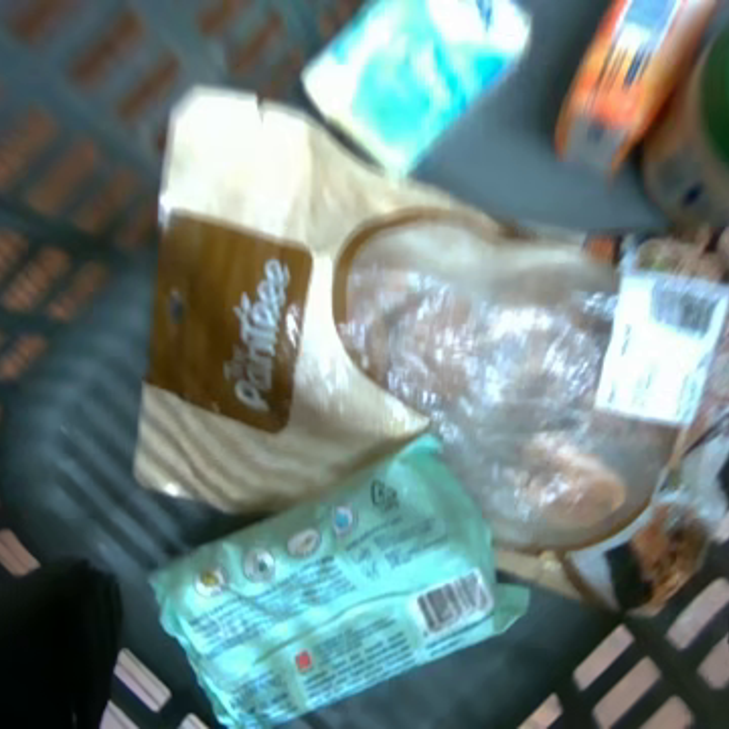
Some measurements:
Q: Wedging a spacer between the orange packet at <644, 47> and the barcode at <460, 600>, should it be placed just left or right of the barcode in the image?
Options: left | right
A: right
Q: Suppose someone rolled the orange packet at <644, 47> directly at the small teal packet at <347, 590>. Would it head toward the left or right of the photo?
Options: left | right
A: left
Q: To set a block down between the small teal packet at <347, 590> and the barcode in the image, which side of the barcode should it go on, right or left?
Options: right | left
A: left
